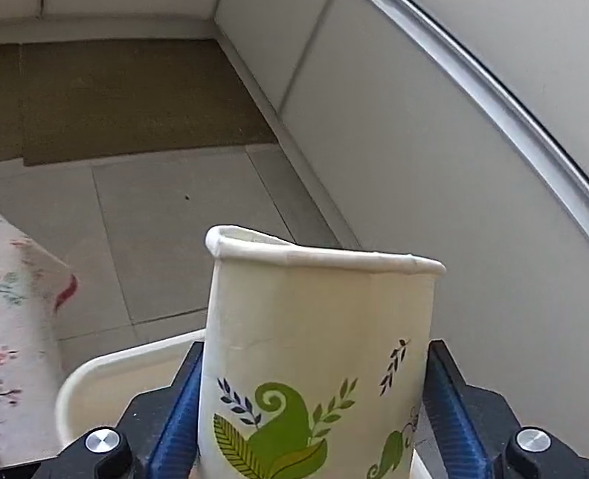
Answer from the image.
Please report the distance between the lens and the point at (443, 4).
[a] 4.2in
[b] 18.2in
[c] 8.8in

[b] 18.2in

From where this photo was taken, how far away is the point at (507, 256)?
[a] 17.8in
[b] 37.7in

[a] 17.8in

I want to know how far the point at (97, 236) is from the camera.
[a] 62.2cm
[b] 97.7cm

[a] 62.2cm

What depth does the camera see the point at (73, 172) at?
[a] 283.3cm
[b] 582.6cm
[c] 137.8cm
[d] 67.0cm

[d] 67.0cm

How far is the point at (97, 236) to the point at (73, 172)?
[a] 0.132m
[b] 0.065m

[a] 0.132m

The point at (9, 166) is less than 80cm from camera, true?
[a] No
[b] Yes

[b] Yes

